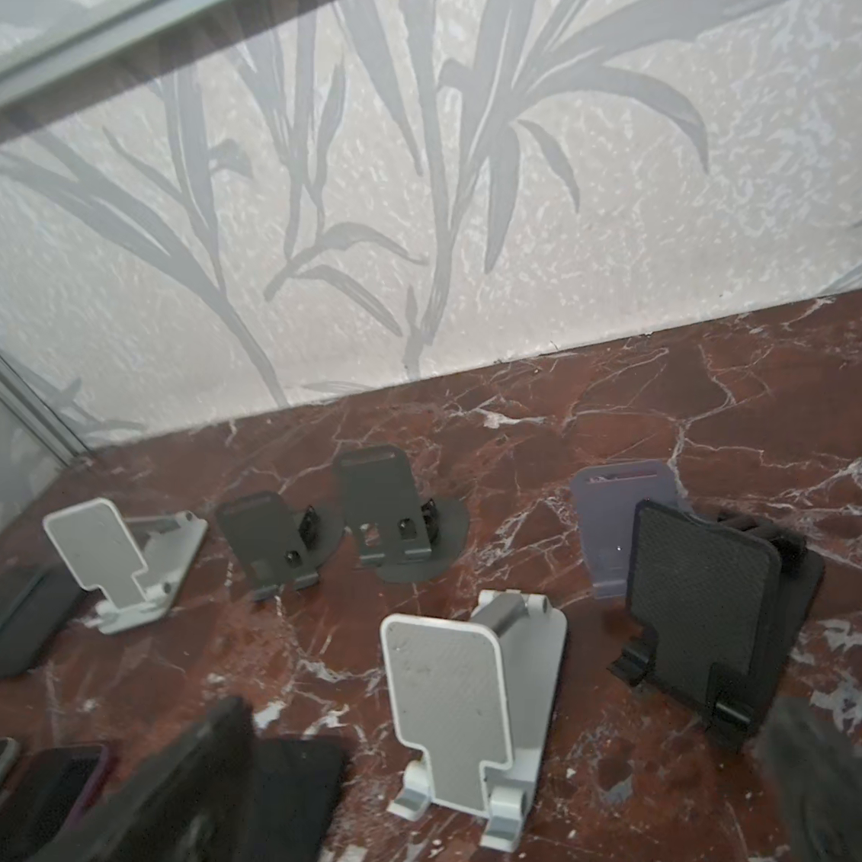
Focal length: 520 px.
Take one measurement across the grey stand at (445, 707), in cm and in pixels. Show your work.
Real size ≈ 8.8 cm
Endpoints: (390, 697), (547, 727)
Size in pixels = sqrt((547 - 390)^2 + (727 - 697)^2) = 160 px
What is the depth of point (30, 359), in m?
0.734
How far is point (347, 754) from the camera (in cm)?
31.0
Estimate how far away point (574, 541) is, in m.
0.377
